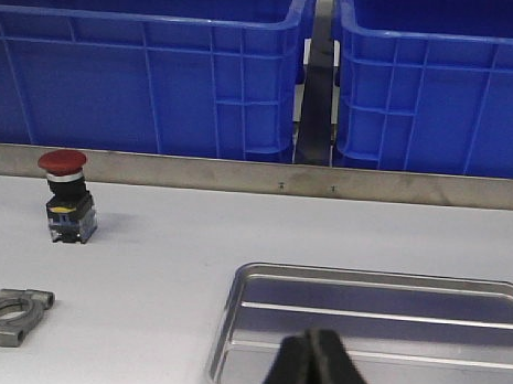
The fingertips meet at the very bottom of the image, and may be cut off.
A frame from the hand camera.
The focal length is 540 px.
Query: Is the tray located at 442,348 to the gripper's left or to its right?
Result: Right
Query: How far ahead of your fingertips is the tray located at 442,348, counting only the way the gripper faces?
Result: 22.4 cm
